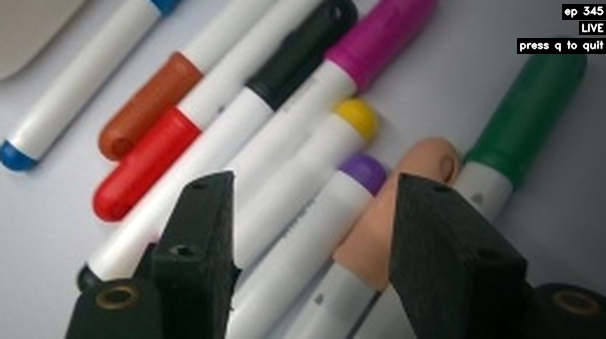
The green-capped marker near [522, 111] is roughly 0.015 m across.
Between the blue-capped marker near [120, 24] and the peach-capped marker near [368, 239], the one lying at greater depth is the blue-capped marker.
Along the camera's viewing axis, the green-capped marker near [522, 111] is 0.143 m out.
